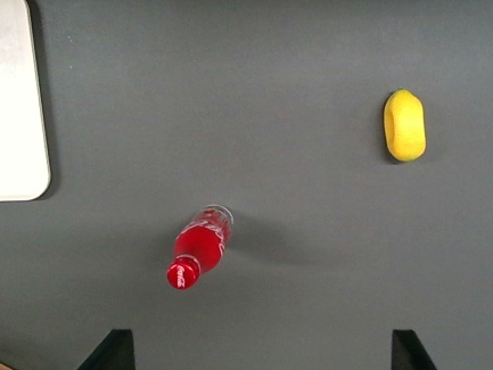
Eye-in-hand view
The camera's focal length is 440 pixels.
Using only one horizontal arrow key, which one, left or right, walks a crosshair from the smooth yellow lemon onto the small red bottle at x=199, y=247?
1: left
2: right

1

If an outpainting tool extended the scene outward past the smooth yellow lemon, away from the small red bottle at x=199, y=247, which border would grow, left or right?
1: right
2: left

1

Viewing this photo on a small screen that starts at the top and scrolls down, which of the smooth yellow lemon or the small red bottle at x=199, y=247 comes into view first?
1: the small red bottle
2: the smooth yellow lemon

2

